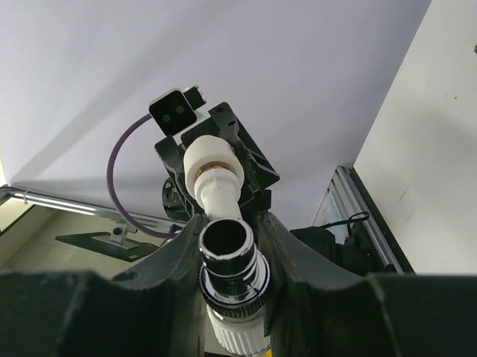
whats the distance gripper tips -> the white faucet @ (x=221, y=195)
About 2.2 centimeters from the white faucet @ (x=221, y=195).
